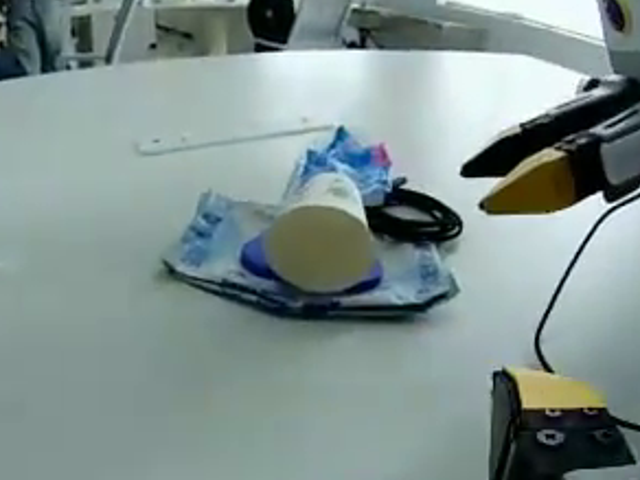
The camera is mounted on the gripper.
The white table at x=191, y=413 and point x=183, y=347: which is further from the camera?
Probably point x=183, y=347.

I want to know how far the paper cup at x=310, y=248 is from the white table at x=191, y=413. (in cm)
About 13.2 cm.

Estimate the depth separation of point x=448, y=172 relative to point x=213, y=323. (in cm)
Approximately 26.7 cm.

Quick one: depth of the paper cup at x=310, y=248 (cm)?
Depth: 31.1 cm.

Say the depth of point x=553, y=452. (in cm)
I'd estimate 7.8 cm.

